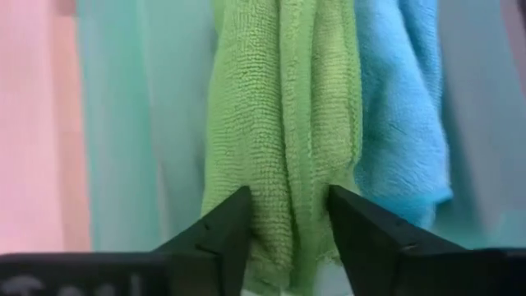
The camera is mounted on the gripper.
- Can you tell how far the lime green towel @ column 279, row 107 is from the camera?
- 10.1cm from the camera.
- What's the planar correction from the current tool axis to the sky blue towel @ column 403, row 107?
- It's 5.1cm to the right and 3.2cm up.
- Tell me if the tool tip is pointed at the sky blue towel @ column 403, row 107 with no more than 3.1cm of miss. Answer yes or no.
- no
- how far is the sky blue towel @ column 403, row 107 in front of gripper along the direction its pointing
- Still 2.1cm.
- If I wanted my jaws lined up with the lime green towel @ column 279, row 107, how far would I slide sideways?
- Should be 0.5cm to the left.
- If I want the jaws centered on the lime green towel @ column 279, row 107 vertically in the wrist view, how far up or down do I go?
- Approximately 3.5cm up.
